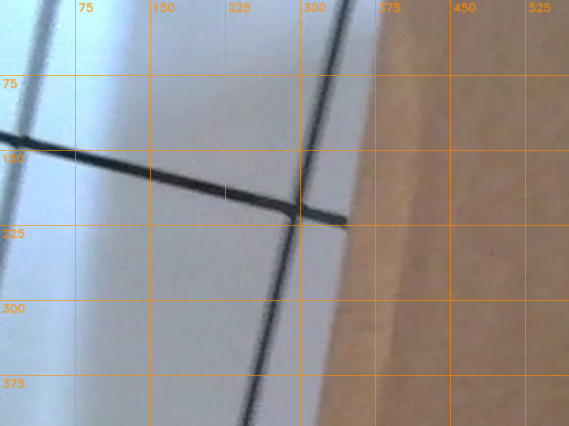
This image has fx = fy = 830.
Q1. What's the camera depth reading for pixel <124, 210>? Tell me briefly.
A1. Seen from the camera, pixel <124, 210> lies at a depth of 27.3 centimetres.

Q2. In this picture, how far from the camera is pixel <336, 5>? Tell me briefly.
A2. Along the camera's viewing axis, pixel <336, 5> is 25.2 centimetres out.

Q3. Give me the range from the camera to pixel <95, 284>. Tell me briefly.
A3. The camera sees pixel <95, 284> at a depth of 27.5 centimetres.

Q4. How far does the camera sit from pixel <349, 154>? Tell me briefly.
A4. Looking through the camera, pixel <349, 154> is about 24.7 centimetres away.

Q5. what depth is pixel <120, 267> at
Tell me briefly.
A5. From the viewpoint of this photo, pixel <120, 267> is 27.2 centimetres away.

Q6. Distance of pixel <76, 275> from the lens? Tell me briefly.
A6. Relative to the camera, pixel <76, 275> sits at a depth of 27.8 centimetres.

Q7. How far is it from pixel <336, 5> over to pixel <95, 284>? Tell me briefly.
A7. Measured in 3D, the distance from pixel <336, 5> to pixel <95, 284> is 11.6 centimetres.

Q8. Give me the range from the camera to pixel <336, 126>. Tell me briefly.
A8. Relative to the camera, pixel <336, 126> sits at a depth of 24.9 centimetres.

